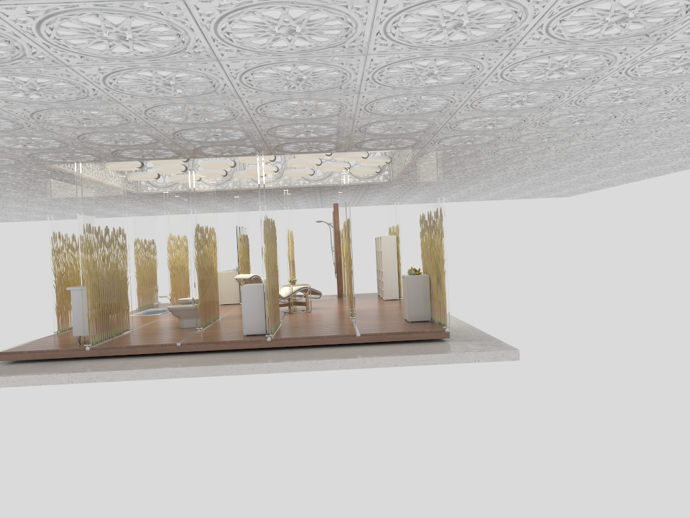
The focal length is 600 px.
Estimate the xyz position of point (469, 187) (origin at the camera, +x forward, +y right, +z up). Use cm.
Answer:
(1689, 353, 201)

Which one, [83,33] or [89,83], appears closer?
[83,33]

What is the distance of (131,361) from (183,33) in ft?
16.4

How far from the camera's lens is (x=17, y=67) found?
16.1ft

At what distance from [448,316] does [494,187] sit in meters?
9.72

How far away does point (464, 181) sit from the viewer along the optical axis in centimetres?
1523

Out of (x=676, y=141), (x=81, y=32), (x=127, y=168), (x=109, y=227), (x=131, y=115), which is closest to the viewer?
(x=81, y=32)

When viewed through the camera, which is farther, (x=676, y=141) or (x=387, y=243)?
(x=387, y=243)

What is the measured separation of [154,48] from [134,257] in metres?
10.5

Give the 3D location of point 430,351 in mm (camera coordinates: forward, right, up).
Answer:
(7660, 1101, -1179)

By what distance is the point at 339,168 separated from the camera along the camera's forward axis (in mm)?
13542

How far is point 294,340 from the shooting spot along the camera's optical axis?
8.29 m

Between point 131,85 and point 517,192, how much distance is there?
51.2 ft

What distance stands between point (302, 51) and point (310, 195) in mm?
12255

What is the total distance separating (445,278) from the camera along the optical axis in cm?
846

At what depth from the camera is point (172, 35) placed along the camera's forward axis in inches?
172

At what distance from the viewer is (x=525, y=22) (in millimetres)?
4435

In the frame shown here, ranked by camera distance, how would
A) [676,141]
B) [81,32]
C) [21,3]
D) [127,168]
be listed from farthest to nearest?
[127,168]
[676,141]
[81,32]
[21,3]

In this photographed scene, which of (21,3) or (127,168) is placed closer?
(21,3)

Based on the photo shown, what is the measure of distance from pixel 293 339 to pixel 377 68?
13.8ft

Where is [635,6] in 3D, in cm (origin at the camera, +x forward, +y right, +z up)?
(428, 208, 181)

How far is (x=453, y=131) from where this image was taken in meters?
8.62

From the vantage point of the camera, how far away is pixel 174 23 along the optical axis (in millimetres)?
4150
